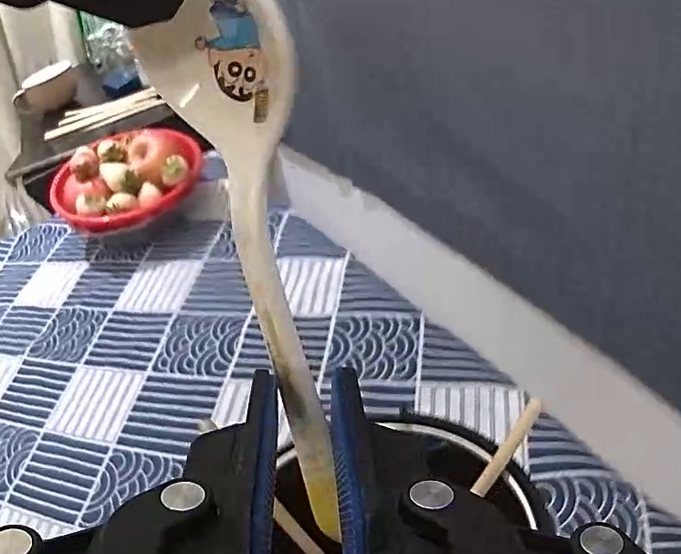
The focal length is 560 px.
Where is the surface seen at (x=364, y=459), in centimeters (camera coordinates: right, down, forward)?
(0.4, 3.0, 9.0)

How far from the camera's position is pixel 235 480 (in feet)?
0.275

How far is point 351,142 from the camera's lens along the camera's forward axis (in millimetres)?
571

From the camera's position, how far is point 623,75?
0.825 feet

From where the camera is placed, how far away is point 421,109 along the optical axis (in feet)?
1.418

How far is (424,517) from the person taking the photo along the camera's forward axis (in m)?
0.076

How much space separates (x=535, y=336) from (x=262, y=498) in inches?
14.60

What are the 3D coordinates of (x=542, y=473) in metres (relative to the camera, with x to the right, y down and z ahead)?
(0.129, 0.124, 0.324)

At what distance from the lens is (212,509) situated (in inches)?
3.06

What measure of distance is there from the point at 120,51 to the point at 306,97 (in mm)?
536

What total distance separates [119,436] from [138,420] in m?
0.021

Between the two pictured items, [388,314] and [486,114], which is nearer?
[486,114]

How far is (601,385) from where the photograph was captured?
36.6cm

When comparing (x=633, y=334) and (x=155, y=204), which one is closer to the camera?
(x=633, y=334)

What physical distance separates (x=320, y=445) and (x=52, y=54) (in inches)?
52.48

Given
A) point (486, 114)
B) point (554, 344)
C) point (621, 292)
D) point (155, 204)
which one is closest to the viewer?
point (621, 292)

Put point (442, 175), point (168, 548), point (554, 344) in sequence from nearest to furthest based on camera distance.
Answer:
1. point (168, 548)
2. point (554, 344)
3. point (442, 175)

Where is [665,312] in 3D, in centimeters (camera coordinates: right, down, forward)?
(19.7, 2.3, 30.0)

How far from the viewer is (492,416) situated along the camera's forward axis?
36.6 centimetres

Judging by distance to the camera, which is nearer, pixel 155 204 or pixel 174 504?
pixel 174 504

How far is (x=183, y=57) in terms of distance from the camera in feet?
0.322

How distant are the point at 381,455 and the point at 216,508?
1.14 inches
